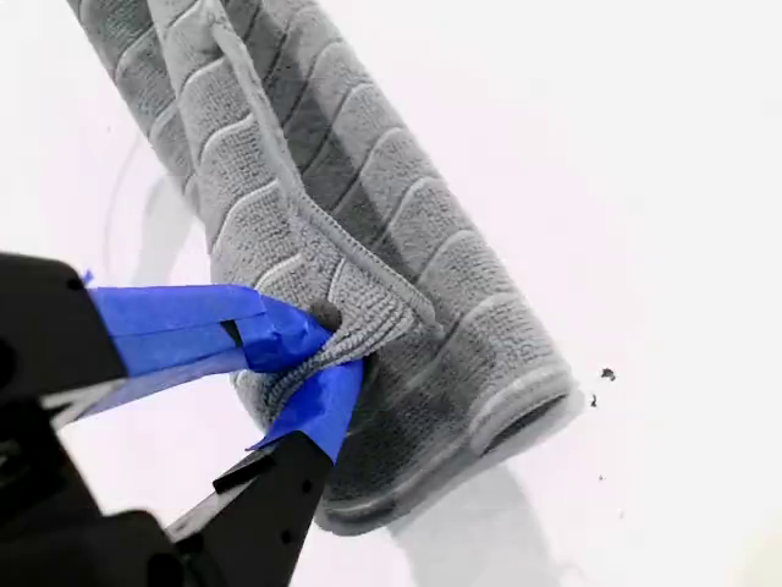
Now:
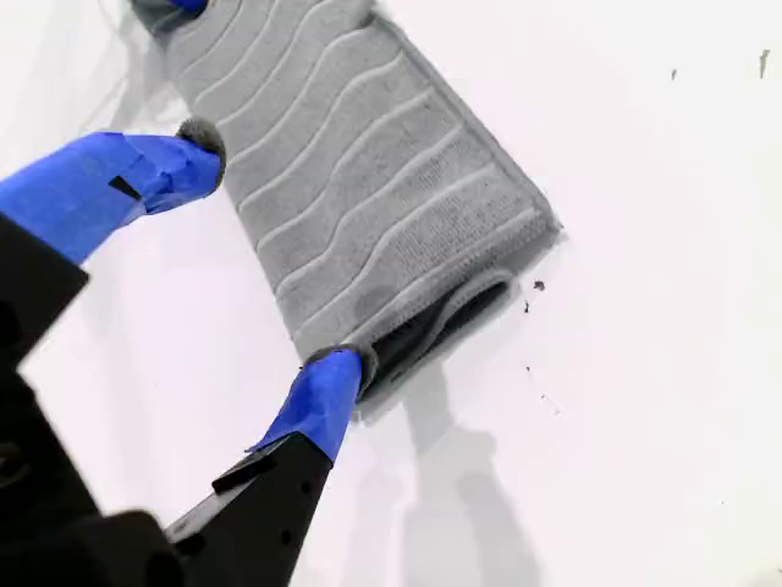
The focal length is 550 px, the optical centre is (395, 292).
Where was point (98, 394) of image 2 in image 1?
[98, 445]
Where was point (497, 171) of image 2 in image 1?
moved
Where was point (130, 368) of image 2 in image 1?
[128, 418]
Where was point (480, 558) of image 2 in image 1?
out of view
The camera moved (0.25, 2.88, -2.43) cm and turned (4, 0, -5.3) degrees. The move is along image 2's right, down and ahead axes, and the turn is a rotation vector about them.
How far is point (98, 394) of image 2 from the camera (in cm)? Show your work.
In image 1: (98, 445)
Lens distortion: small
Corrected for the turn = (98, 445) rotated by (-4, 0, 5.3) degrees = (77, 458)
Disparity in y = 458 − 394 = 64 px
Pixels from centre = 458 − 292 = 166 px
Depth = (focal length × move down − pixels from centre × move ahead) ÷ disparity = (550 × 2.88 − 166 × (-2.43)) ÷ 64 = (1584 − (-403.38)) ÷ 64 = 1987.38 ÷ 64 = 31.1 cm
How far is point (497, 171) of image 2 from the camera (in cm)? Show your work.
In image 1: it moved, so can't triangulate
Depth by eye ≈ 18.0 cm
